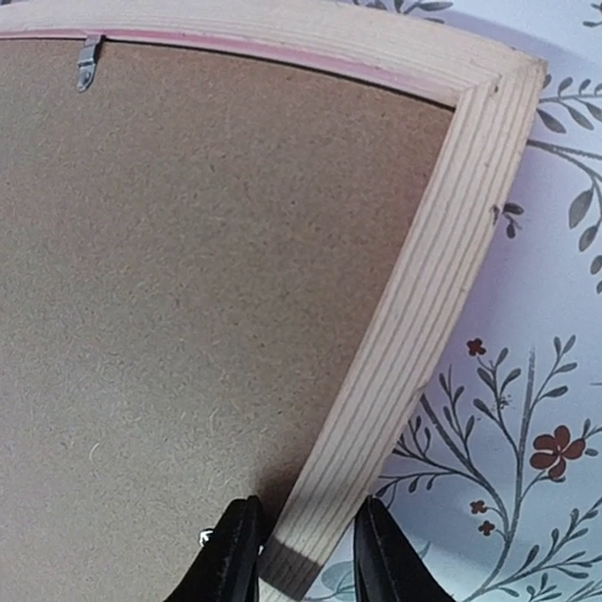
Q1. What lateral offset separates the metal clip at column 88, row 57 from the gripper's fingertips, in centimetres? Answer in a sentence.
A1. To line the gripper up with the metal clip at column 88, row 57, it needs to move 6.8 cm to the left.

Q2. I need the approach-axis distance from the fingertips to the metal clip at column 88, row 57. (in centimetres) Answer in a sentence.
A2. Projected onto the approach axis, the distance from the fingertips to the metal clip at column 88, row 57 comes to 6.8 cm.

